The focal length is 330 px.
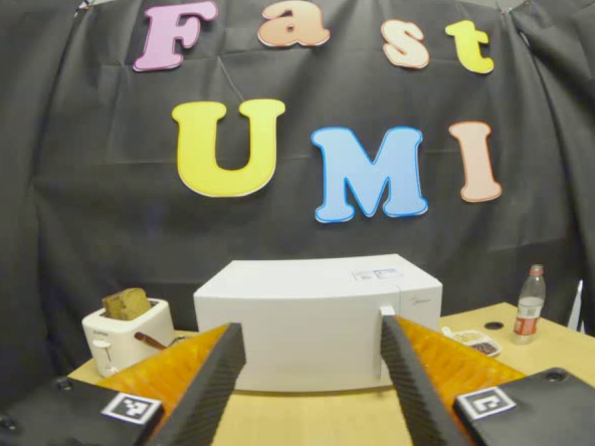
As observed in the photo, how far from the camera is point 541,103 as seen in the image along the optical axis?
0.928 metres

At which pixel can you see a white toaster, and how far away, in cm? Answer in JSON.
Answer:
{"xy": [126, 336], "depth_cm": 52.9}

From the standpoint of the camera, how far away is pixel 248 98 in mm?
937

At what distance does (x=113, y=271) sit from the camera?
0.867 meters

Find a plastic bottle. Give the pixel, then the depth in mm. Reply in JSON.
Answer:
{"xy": [529, 303], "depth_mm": 592}

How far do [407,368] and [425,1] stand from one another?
1508mm

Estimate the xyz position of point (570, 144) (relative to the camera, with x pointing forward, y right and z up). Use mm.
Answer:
(831, 1004, 284)

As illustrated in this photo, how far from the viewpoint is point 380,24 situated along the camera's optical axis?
0.959m

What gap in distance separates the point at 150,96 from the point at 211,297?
2.549ft

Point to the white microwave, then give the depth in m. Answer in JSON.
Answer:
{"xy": [308, 308], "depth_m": 0.525}

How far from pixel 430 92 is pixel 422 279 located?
0.787m

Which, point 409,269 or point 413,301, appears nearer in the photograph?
point 413,301

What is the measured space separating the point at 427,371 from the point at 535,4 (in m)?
1.724

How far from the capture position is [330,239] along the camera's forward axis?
953mm

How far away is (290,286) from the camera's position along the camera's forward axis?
57.6 cm

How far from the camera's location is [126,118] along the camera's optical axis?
872mm

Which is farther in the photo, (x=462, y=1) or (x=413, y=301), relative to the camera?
(x=462, y=1)

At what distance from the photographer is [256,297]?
0.521 metres

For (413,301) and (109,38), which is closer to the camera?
(413,301)

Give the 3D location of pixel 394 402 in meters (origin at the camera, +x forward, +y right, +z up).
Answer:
(0.513, 0.179, -0.402)
